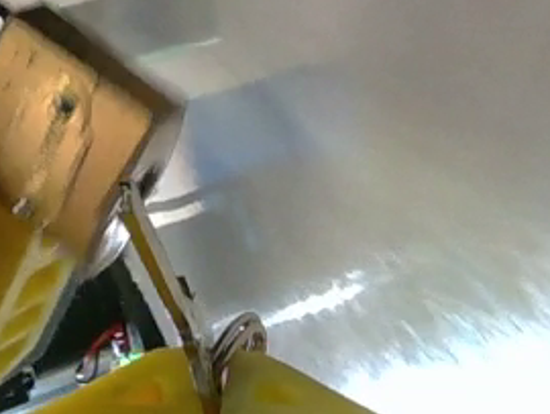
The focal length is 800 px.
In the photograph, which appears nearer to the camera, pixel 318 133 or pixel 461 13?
pixel 461 13

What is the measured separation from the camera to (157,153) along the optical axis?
0.107 meters

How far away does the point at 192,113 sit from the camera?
174 millimetres

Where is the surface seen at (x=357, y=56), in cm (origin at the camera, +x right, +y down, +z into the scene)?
(0.9, -1.7, 8.7)

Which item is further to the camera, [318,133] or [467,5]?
[318,133]

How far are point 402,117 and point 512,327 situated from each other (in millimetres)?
23

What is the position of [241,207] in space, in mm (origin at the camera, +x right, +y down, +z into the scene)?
(-7, 0, 161)

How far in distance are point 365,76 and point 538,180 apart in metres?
0.027

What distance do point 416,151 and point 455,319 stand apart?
0.061 ft

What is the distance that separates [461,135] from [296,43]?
0.036m

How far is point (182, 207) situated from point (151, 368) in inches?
5.57

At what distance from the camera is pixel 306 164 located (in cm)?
11.5

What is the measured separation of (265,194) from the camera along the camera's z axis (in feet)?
0.460

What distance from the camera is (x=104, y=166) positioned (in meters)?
0.104

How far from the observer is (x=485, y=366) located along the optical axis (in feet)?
0.279

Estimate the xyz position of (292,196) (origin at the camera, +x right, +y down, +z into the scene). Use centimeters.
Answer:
(0.3, -0.2, 12.7)

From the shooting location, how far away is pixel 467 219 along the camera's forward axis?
78mm

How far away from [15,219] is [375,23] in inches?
2.53

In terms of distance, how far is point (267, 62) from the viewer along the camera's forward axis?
116 millimetres

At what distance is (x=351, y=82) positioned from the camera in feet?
0.299
